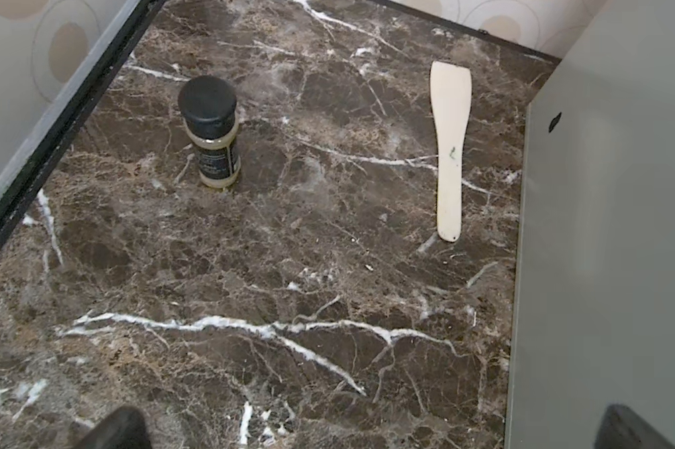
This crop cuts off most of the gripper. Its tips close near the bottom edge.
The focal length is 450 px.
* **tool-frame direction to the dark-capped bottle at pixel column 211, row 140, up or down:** down
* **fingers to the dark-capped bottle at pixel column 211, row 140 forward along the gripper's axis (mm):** 263
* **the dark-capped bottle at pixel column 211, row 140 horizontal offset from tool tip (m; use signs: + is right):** -0.117
